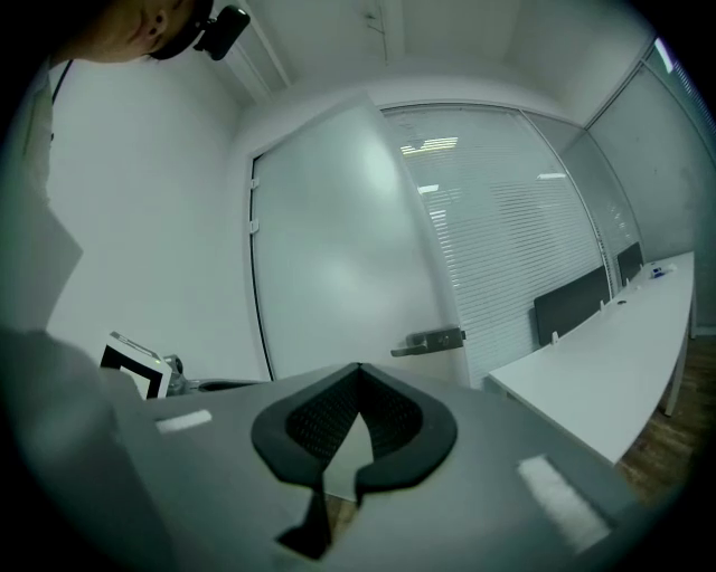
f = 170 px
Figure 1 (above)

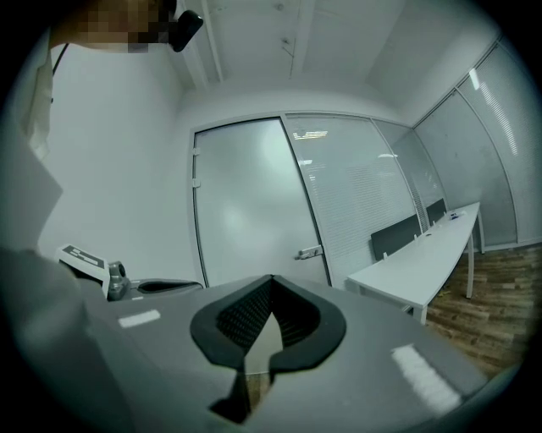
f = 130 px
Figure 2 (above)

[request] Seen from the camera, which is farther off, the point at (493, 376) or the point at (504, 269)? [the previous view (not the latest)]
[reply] The point at (504, 269)
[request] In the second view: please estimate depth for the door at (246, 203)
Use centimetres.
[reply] Approximately 90.9 centimeters
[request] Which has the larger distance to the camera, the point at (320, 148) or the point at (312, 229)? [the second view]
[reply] The point at (320, 148)
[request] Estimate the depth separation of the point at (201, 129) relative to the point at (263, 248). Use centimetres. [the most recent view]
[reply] Approximately 16.7 centimeters
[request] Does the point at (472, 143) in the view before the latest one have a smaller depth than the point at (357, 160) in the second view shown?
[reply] Yes
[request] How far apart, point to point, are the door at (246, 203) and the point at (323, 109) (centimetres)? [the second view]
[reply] Approximately 137.5 centimeters
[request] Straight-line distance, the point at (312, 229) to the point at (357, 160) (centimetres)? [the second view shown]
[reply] Approximately 83.9 centimeters
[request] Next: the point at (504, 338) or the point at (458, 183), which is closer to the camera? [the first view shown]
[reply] The point at (504, 338)
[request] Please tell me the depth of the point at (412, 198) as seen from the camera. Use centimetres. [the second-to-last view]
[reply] Approximately 70.3 centimeters
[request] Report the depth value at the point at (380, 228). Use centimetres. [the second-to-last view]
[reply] Approximately 72.9 centimeters
